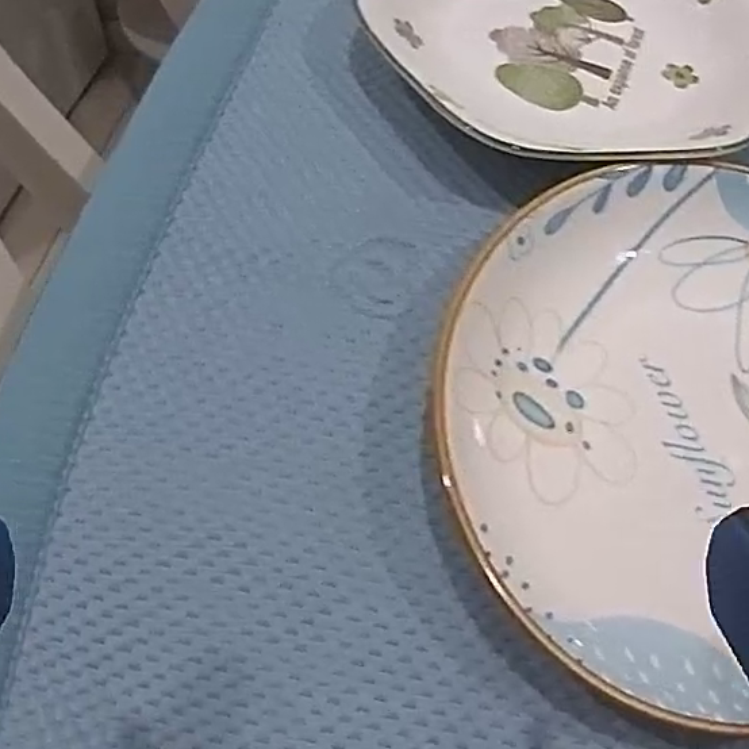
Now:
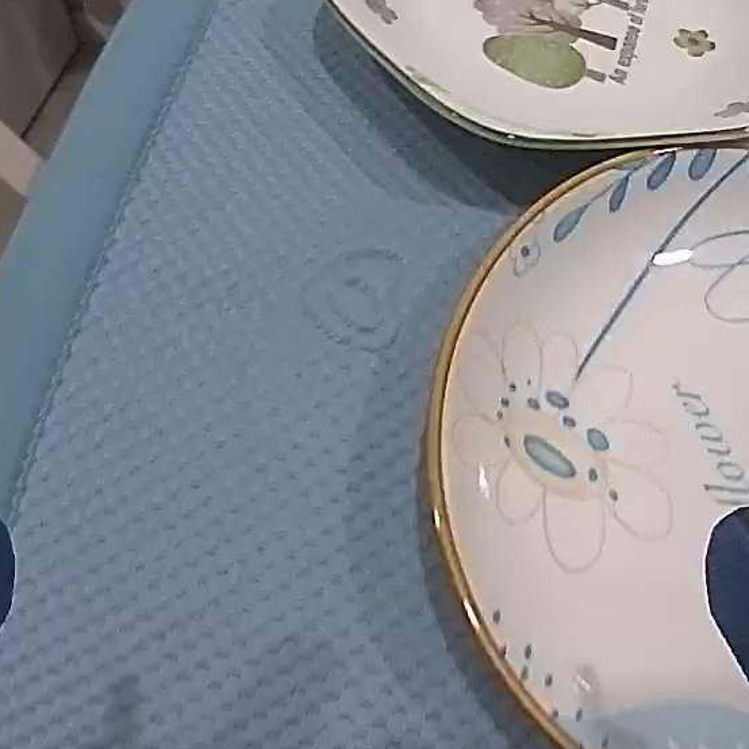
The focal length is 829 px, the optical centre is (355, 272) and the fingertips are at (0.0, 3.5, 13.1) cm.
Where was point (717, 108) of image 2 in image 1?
[693, 132]
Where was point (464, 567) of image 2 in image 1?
[462, 496]
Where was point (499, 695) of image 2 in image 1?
[487, 604]
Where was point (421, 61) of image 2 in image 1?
[441, 81]
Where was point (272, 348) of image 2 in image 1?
[304, 313]
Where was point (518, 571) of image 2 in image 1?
[505, 501]
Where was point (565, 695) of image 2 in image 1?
[539, 599]
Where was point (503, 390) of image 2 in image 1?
[497, 353]
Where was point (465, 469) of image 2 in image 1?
[462, 416]
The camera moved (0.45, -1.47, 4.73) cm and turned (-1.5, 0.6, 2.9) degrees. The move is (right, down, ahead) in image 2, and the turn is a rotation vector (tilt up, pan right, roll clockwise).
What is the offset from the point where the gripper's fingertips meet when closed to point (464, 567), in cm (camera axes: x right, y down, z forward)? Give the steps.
In image 1: (462, 496)
Lens distortion: too large to triangulate
Depth by eye ≈ 18.0 cm
Right of the camera ≈ 2.5 cm
Down from the camera ≈ 6.7 cm
From the fingertips = (right, down, depth) - fingertips = (2.5, 6.7, 18.0) - (0.0, 3.5, 13.1) = (2.5, 3.2, 4.9) cm
Would the fingertips close on that exact spot? no
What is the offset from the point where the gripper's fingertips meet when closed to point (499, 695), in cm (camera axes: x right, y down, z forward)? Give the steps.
In image 1: (487, 604)
Lens distortion: too large to triangulate
Depth by eye ≈ 18.5 cm
Right of the camera ≈ 3.6 cm
Down from the camera ≈ 10.5 cm
From the fingertips = (right, down, depth) - fingertips = (3.6, 10.5, 18.5) - (0.0, 3.5, 13.1) = (3.6, 7.0, 5.4) cm
Would the fingertips close on that exact spot? no
